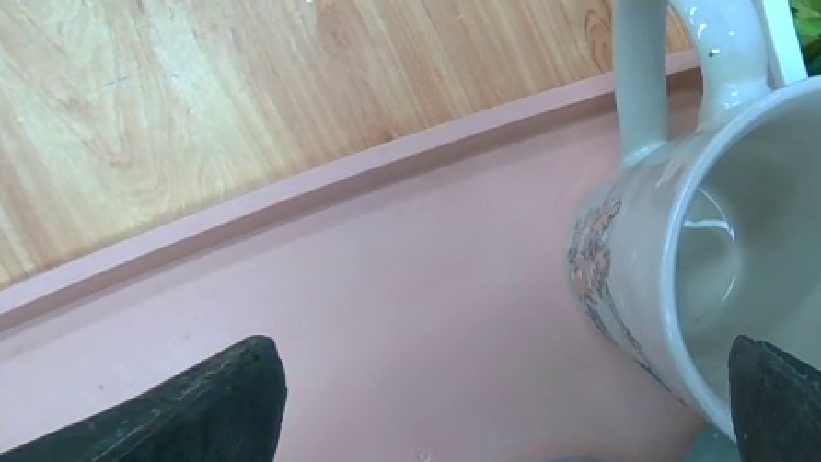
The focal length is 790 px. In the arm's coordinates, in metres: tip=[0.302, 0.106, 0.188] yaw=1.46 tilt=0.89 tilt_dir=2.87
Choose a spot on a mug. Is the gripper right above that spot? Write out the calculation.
Mug: pixel (810, 227)
Going straight down, the gripper lands at: (420, 312)
Error right in the picture ≈ 0.125 m
Error up in the picture ≈ 0.030 m
Picture right, in the arm's axes = (cos(yaw), sin(yaw)) = (cos(1.46), sin(1.46)) = (0.111, 0.994)
Picture up, in the arm's axes = (-sin(yaw), cos(yaw)) = (-0.994, 0.111)
Move = error right × picture right + error up × picture up = 0.125 × (0.111, 0.994) + 0.030 × (-0.994, 0.111) = (-0.016, 0.128) m
Target = tip + move = (0.302, 0.106) + (-0.016, 0.128) = (0.286, 0.234) m
Length of the move = √((-0.016)² + 0.128²) = 0.129 m
Lined up (within 0.02 m)? 0.129 ≥ 0.02, so no
